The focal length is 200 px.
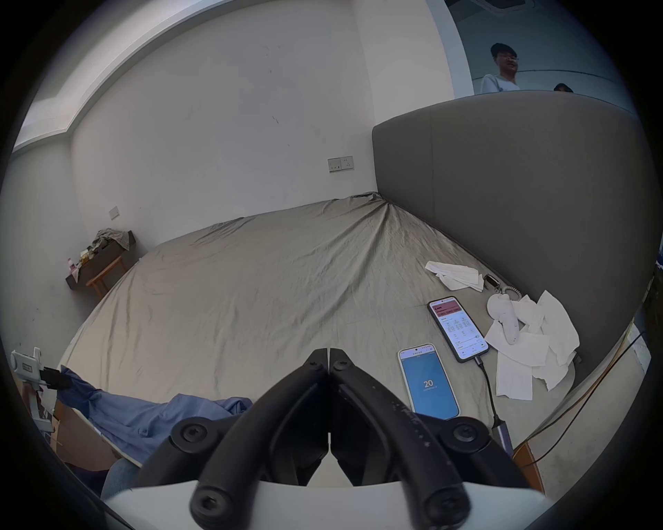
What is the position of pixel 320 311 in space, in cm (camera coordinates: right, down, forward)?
(-2.4, 10.7, 44.7)

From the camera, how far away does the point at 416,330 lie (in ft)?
1.182

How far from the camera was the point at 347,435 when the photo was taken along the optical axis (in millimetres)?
69

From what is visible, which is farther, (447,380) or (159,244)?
(159,244)

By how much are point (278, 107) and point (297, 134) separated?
0.815 feet

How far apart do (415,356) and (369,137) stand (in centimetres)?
136.7

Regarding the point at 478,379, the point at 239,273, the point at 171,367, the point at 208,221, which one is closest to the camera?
the point at 478,379

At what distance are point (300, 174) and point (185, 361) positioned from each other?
4.154ft

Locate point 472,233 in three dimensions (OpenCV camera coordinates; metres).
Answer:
(0.438, -0.099, 0.506)

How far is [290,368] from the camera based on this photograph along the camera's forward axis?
329 mm

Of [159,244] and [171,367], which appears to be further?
[159,244]

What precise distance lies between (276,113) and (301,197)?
2.100ft

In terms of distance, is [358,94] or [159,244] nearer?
[358,94]

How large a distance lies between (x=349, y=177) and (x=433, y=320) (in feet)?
3.956

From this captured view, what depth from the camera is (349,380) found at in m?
0.073

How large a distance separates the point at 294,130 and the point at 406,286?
122.9 centimetres

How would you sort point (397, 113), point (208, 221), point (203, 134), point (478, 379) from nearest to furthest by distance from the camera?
point (478, 379)
point (397, 113)
point (203, 134)
point (208, 221)

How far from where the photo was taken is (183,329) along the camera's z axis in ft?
1.431

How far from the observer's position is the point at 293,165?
1226 millimetres

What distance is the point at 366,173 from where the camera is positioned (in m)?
1.305

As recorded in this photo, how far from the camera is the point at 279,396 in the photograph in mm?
61

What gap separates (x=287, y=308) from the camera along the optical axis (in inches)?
18.51

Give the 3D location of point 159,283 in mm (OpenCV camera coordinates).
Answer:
(-811, 83, 693)
